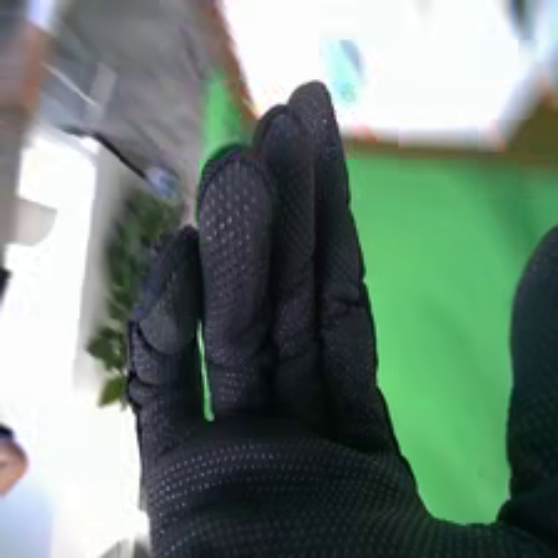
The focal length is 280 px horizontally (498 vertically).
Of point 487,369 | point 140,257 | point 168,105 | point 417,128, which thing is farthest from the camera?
point 140,257

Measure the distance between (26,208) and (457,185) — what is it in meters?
2.274

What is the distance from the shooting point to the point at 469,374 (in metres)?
1.107

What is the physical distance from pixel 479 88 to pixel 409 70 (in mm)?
70

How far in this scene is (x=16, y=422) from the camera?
85.83 inches

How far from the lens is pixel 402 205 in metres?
1.188

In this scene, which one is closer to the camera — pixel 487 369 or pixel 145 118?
pixel 487 369

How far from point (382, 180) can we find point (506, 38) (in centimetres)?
101.5

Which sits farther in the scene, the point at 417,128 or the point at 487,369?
the point at 487,369

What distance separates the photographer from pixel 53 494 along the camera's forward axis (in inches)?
94.01

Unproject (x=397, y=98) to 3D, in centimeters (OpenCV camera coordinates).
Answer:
(12.5, -10.9, 30.3)

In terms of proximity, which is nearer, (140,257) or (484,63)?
(484,63)

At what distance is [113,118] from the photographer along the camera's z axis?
7.554ft

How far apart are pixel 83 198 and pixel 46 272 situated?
1.495 feet

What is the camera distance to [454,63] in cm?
25.7

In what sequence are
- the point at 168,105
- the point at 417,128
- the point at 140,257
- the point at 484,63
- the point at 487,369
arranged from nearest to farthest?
the point at 484,63 < the point at 417,128 < the point at 487,369 < the point at 168,105 < the point at 140,257

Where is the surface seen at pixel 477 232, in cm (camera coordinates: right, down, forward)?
(78.7, -10.0, 112.5)

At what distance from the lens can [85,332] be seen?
2.563 metres

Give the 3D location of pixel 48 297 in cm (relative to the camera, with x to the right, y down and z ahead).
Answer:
(-194.8, 9.7, 233.0)

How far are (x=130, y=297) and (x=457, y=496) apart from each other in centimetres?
270.3

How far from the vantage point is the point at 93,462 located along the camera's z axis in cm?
272.9

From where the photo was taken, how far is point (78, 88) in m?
2.022

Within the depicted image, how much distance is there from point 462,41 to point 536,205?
3.923 ft
